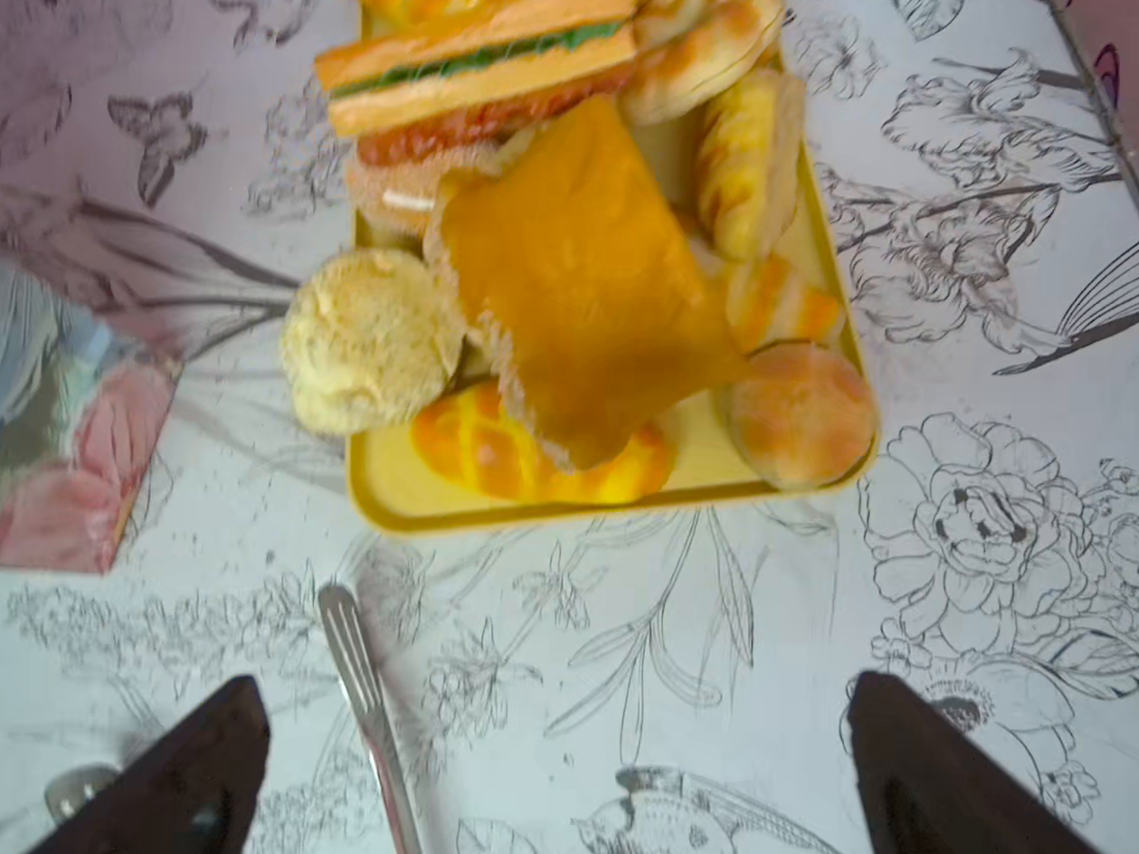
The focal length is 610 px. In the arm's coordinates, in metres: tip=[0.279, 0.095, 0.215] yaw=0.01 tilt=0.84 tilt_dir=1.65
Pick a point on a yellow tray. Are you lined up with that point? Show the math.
Yellow tray: pixel (404, 498)
Spot straight below the gripper: (599, 656)
Gap right in the picture: about -0.098 m
Gap up in the picture: about 0.068 m
Picture right, in the arm's axes = (cos(yaw), sin(yaw)) = (cos(0.01), sin(0.01)) = (1.000, 0.010)
Picture up, in the arm's axes = (-sin(yaw), cos(yaw)) = (-0.010, 1.000)
Move = gap right * picture right + gap up * picture up = -0.098 * (1.000, 0.010) + 0.068 * (-0.010, 1.000) = (-0.099, 0.067) m
New position = tip + move = (0.279, 0.095) + (-0.099, 0.067) = (0.180, 0.162) m
Distance to move = sqrt((-0.099)^2 + 0.067^2) = 0.120 m
Lined up (within 0.02 m)? 0.120 >= 0.02, so no
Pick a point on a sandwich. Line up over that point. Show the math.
Sandwich: pixel (446, 84)
Spot straight below the gripper: (599, 656)
Gap right in the picture: about -0.049 m
Gap up in the picture: about 0.185 m
Picture right, in the arm's axes = (cos(yaw), sin(yaw)) = (cos(0.01), sin(0.01)) = (1.000, 0.010)
Picture up, in the arm's axes = (-sin(yaw), cos(yaw)) = (-0.010, 1.000)
Move = gap right * picture right + gap up * picture up = -0.049 * (1.000, 0.010) + 0.185 * (-0.010, 1.000) = (-0.051, 0.185) m
New position = tip + move = (0.279, 0.095) + (-0.051, 0.185) = (0.228, 0.280) m
Distance to move = sqrt((-0.051)^2 + 0.185^2) = 0.192 m
Lined up already (within 0.02 m)? 0.192 >= 0.02, so no
